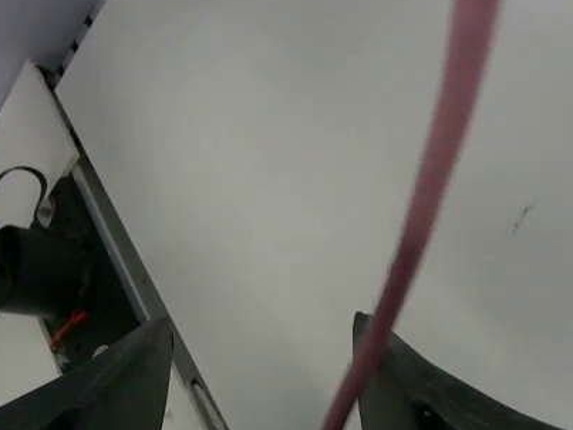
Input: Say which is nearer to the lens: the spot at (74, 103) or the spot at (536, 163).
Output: The spot at (536, 163).
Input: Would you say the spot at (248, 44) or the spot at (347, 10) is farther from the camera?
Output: The spot at (248, 44).
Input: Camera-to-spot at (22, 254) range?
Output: Approximately 370 mm.
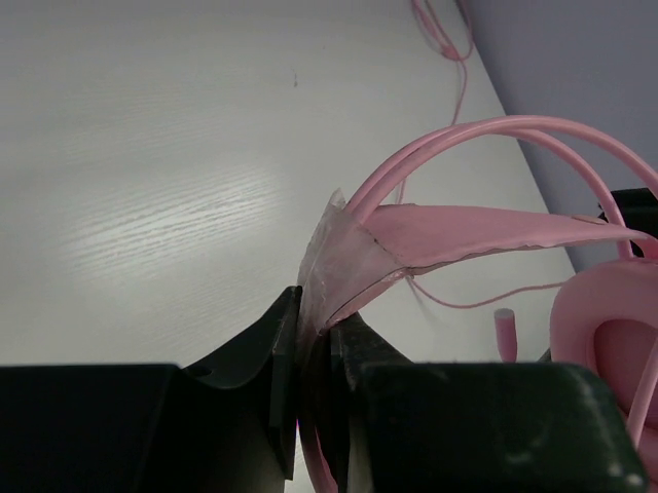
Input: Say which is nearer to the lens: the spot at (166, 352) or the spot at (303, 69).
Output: The spot at (166, 352).
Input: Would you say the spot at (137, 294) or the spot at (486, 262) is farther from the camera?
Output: The spot at (486, 262).
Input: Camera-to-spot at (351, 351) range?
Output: Approximately 85 mm.
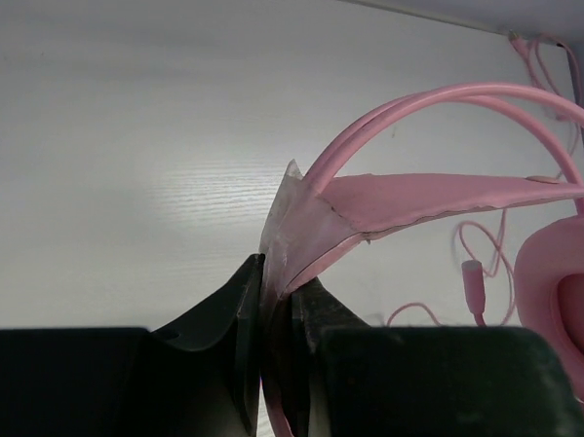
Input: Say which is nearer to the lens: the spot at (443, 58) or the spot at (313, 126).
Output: The spot at (313, 126).
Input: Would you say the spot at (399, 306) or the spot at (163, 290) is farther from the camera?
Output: The spot at (399, 306).
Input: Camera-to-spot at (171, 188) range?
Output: Approximately 402 mm.
